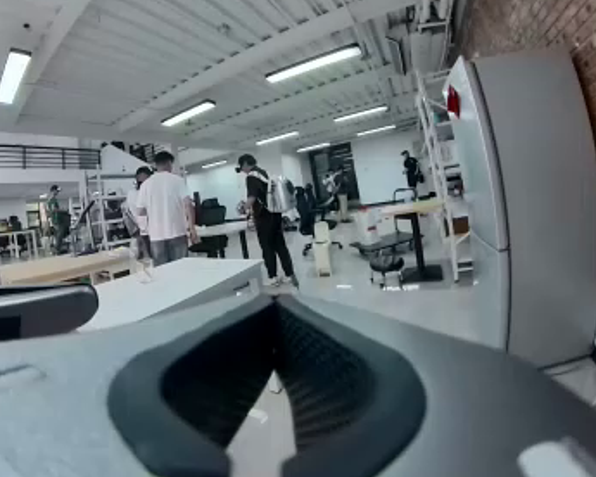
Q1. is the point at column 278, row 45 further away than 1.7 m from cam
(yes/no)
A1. yes

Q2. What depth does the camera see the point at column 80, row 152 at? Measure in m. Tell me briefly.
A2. I'd say 3.93 m.

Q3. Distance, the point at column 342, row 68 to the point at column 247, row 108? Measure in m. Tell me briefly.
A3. My estimate is 1.91 m.

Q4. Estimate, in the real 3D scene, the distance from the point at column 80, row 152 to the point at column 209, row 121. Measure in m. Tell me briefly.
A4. That's roughly 2.76 m.

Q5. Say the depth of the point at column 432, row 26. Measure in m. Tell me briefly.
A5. Close to 1.98 m.

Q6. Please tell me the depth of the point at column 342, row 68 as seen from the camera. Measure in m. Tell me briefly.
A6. Looks like 3.52 m.

